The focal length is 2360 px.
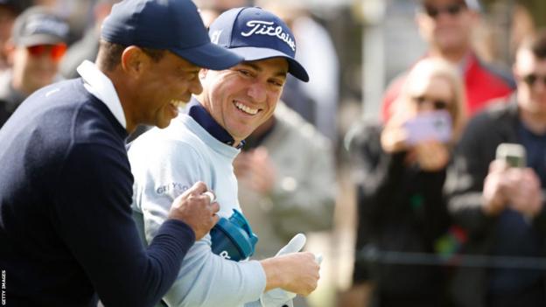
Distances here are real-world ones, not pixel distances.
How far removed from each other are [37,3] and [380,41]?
3755mm

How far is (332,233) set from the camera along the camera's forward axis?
679 inches

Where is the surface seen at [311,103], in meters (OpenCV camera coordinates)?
(0.27, -0.35, 16.64)

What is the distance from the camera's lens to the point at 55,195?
6.46 metres

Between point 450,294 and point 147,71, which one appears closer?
point 147,71

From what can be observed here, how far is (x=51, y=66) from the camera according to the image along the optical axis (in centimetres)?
1466

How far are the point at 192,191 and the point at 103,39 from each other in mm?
525

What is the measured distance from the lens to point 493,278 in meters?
13.8

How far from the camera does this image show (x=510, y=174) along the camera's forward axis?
13383 mm

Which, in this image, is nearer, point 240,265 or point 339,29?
point 240,265

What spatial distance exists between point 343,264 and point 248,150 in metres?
1.33

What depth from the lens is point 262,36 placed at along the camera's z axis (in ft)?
25.6

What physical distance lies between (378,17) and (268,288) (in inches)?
631

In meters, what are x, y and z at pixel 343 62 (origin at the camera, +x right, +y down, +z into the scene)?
(0.71, -0.91, 23.72)

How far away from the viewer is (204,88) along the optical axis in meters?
7.93

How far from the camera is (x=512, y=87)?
603 inches

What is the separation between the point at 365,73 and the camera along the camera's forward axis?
24.0 meters

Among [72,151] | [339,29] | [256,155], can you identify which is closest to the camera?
[72,151]

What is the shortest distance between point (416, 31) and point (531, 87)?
24.9ft

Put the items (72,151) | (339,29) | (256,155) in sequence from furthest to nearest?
(339,29)
(256,155)
(72,151)

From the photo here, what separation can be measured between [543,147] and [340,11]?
384 inches

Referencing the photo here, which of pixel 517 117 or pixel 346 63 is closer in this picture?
pixel 517 117

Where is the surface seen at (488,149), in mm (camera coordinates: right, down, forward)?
(1272, -26, 13945)
